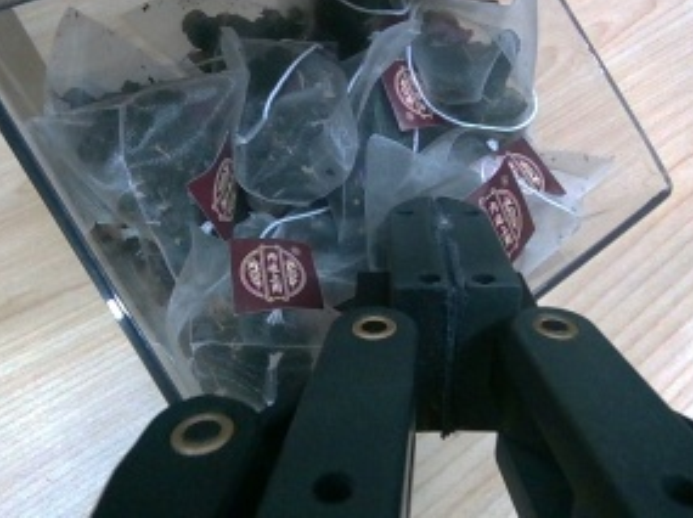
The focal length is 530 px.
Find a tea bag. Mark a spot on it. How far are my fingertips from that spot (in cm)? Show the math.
Where the fingertips would meet: pixel (432, 256), depth ≈ 11.2 cm
Tea bag: pixel (295, 137), depth ≈ 13.0 cm
Forward = object depth − fingertip depth = 13.0 − 11.2 = 1.8 cm
Right of the fingertips ≈ -3.2 cm
Down from the fingertips ≈ -2.8 cm
Straight-line distance = √(forward² + right² + down²) = √(1.8² + (-3.2)² + (-2.8)²) = 4.6 cm
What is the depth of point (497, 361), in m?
0.082
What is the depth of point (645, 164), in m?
0.247
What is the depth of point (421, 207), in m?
0.115
